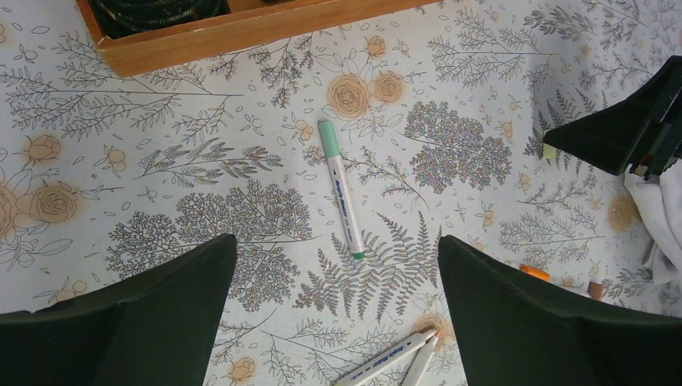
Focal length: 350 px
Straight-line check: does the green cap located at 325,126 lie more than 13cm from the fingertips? yes
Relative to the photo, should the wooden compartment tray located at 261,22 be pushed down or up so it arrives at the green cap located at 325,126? down
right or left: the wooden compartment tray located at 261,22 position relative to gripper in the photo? left
